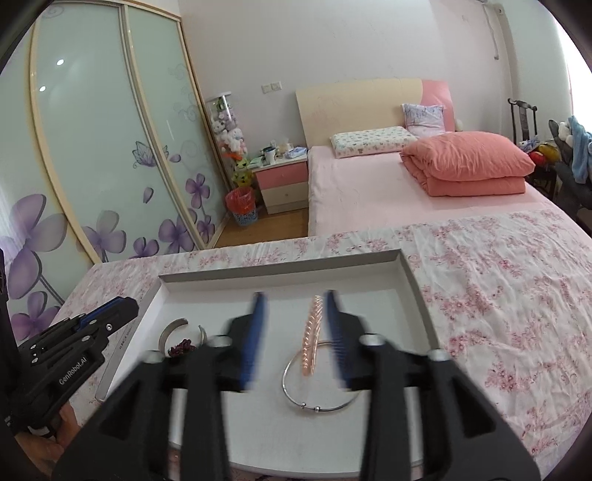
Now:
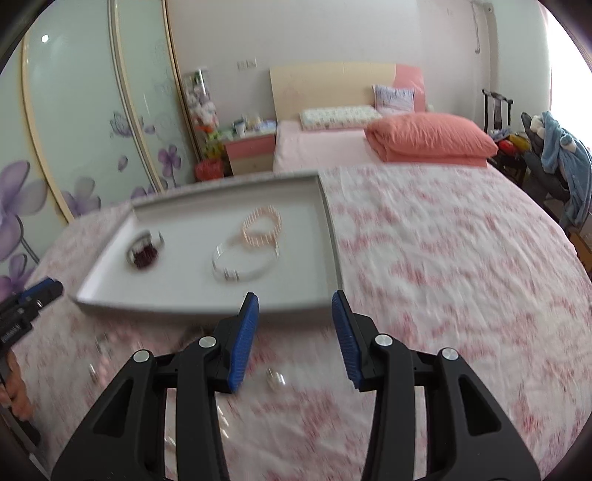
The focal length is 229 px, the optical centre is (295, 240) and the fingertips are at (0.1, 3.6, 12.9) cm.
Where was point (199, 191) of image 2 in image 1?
[246, 267]
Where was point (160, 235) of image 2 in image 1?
[200, 327]
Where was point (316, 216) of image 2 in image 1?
[400, 306]
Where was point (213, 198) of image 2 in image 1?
[264, 274]
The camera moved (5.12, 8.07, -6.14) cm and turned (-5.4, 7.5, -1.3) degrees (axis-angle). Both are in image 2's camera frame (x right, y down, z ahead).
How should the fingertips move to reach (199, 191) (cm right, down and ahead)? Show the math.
Match in image 1: (246, 267)
Lens distortion: too large to triangulate
Depth by eye ≈ 32.0 cm
Right of the camera ≈ -14.5 cm
Down from the camera ≈ -7.4 cm
Offset = (right, down, depth) − fingertips = (-14.5, -7.4, 32.0) − (0.1, 3.6, 12.9) = (-14.6, -11.0, 19.1) cm
Between the fingers? no
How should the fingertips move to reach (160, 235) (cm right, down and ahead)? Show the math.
Match in image 1: (200, 327)
Lens distortion: too large to triangulate
Depth by eye ≈ 27.7 cm
Right of the camera ≈ -18.7 cm
Down from the camera ≈ -0.7 cm
Offset = (right, down, depth) − fingertips = (-18.7, -0.7, 27.7) − (0.1, 3.6, 12.9) = (-18.8, -4.3, 14.8) cm
Between the fingers? no
